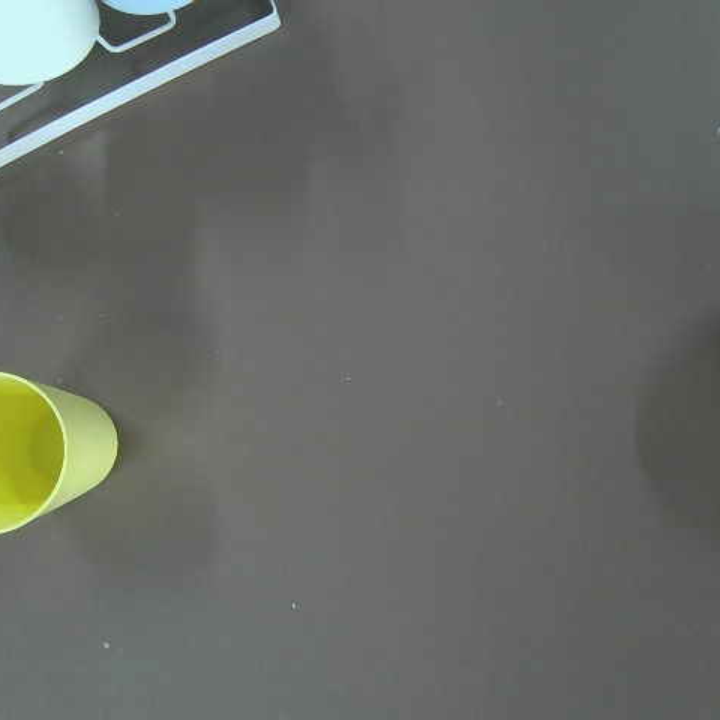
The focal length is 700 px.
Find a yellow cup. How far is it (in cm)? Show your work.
Pixel: (27, 446)
Endpoints: (30, 381), (30, 519)
Apparent span = 519 − 381 = 138 px
Actual span ≈ 7.0 cm
Depth = focal length × actual span / apparent span = 700 × 7.0 / 138 = 35.5 cm
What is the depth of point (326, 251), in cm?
40.8
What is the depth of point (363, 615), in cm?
39.1
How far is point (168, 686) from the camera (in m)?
0.386
